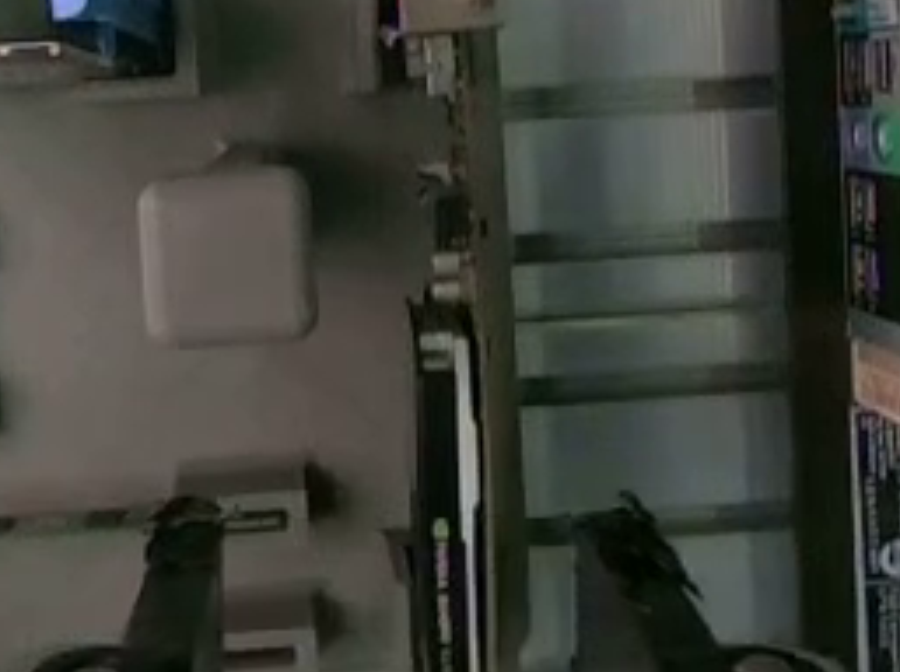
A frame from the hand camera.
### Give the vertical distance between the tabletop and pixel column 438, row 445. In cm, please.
8.2

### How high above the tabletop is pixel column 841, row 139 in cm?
1.7

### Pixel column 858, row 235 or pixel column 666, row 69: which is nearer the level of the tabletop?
pixel column 666, row 69

